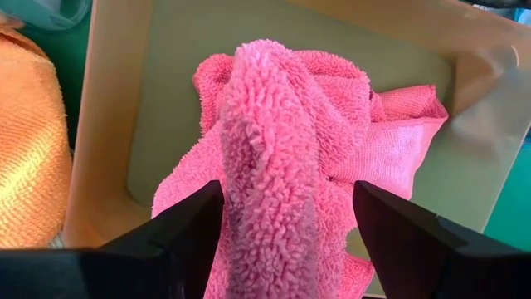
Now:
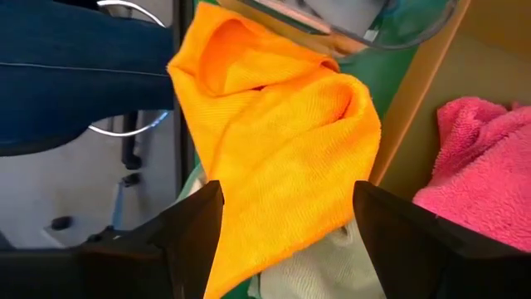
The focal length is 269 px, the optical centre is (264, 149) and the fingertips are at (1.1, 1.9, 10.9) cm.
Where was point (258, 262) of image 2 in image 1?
out of view
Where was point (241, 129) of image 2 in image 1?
out of view
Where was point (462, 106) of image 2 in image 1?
[204, 68]
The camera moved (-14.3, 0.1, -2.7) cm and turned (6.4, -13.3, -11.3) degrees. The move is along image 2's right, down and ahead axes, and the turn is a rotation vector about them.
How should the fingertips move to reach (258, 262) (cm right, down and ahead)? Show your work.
Match in image 1: out of view, so can't triangulate
Estimated depth ≈ 17.4 cm
Right of the camera = (x − centre x) × depth ÷ focal length = (258 − 264) × 17.4 ÷ 269 = -0.4 cm
Down from the camera = (y − centre y) × depth ÷ focal length = (262 − 149) × 17.4 ÷ 269 = 7.3 cm
From the fingertips = (right, down, depth) − fingertips = (-0.4, 7.3, 17.4) − (1.1, 1.9, 10.9) = (-1.5, 5.4, 6.5) cm
Would closing now pinch that exact spot? no
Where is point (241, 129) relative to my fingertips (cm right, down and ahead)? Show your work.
Match in image 1: out of view, so can't triangulate
Estimated depth ≈ 20.6 cm
Right of the camera = (x − centre x) × depth ÷ focal length = (241 − 264) × 20.6 ÷ 269 = -1.8 cm
Down from the camera = (y − centre y) × depth ÷ focal length = (129 − 149) × 20.6 ÷ 269 = -1.5 cm
From the fingertips = (right, down, depth) − fingertips = (-1.8, -1.5, 20.6) − (1.1, 1.9, 10.9) = (-2.9, -3.4, 9.7) cm
Would closing now pinch that exact spot? no
